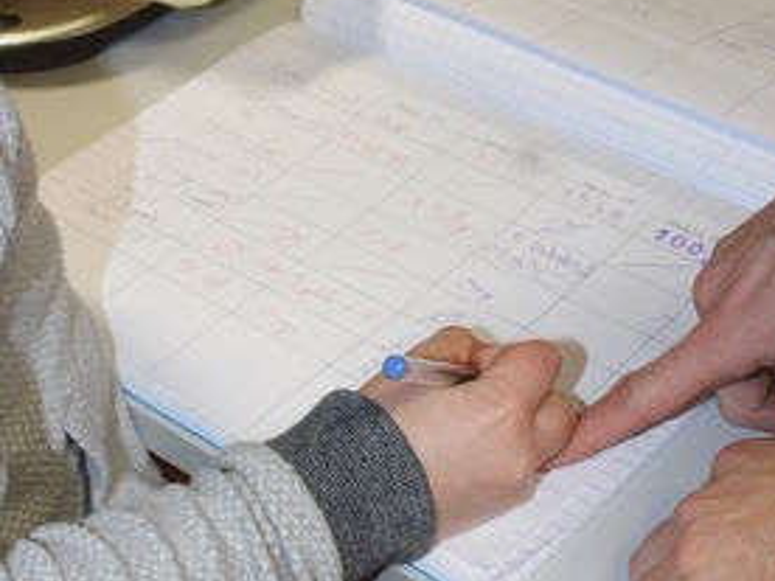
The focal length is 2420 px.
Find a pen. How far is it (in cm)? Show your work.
Position in the image: (425, 371)
Opposite edges: (383, 366), (475, 374)
Apparent size = √((475 - 383)² + (374 - 366)²) = 92 px
True size ≈ 3.6 cm
Depth = focal length × true size / apparent size = 2420 × 3.6 / 92 = 94.7 cm
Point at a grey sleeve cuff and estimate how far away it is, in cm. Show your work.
Position in the image: (363, 481)
Opposite edges: (321, 402), (402, 562)
Apparent size = √((402 - 321)² + (562 - 402)²) = 179 px
True size ≈ 6.9 cm
Depth = focal length × true size / apparent size = 2420 × 6.9 / 179 = 93.3 cm
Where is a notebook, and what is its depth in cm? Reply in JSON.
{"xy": [473, 167], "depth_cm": 108.3}
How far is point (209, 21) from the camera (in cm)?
120.6
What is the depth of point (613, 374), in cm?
97.4
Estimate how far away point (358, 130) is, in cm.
110.7
